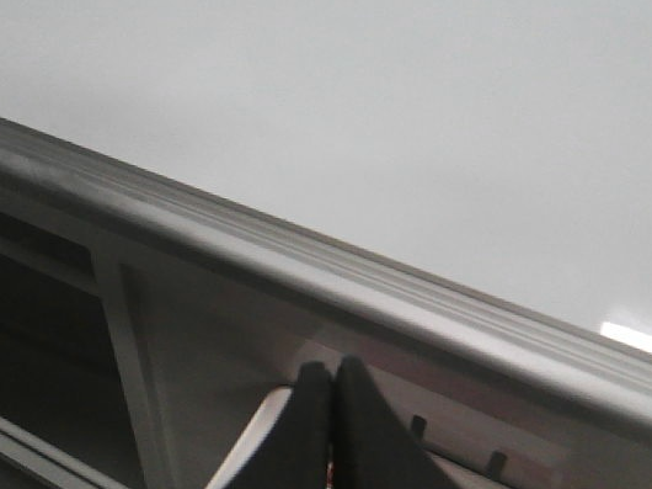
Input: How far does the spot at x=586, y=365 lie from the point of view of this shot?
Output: The spot at x=586, y=365 sits about 17.1cm away.
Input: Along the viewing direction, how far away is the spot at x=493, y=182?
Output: Approximately 19.0cm.
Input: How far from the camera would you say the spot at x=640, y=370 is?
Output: The spot at x=640, y=370 sits about 16.8cm away.
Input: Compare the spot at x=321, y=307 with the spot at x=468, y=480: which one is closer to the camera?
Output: Going with the spot at x=321, y=307.
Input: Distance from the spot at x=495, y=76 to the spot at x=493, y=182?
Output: I'd say 3.5cm.
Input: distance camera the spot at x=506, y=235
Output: About 18.8cm from the camera.
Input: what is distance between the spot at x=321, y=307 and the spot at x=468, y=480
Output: Looks like 12.0cm.
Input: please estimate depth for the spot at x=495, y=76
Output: Roughly 19.4cm from the viewpoint.
